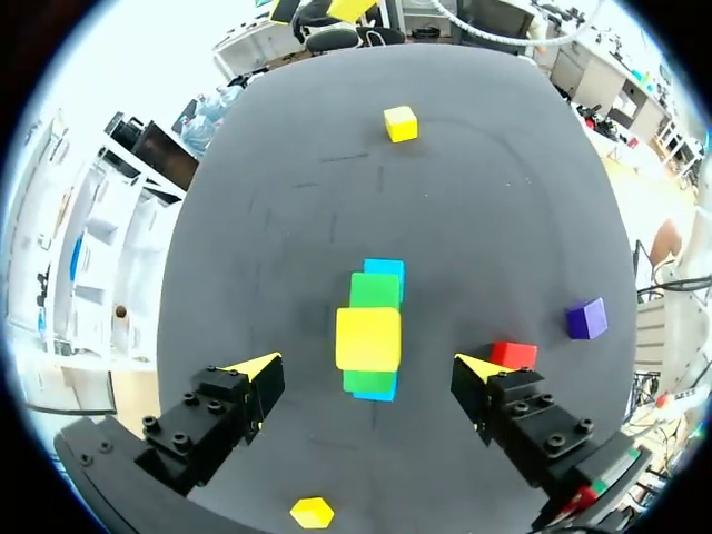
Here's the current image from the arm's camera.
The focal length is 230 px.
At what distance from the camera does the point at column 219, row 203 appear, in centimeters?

27.8 centimeters

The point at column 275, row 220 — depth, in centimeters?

24.7 centimeters

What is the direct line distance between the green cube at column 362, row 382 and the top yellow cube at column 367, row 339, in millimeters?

34 millimeters

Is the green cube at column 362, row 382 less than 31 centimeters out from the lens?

yes

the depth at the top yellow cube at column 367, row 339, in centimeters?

12.1 centimeters

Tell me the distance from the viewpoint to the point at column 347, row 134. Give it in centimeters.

26.3 centimeters

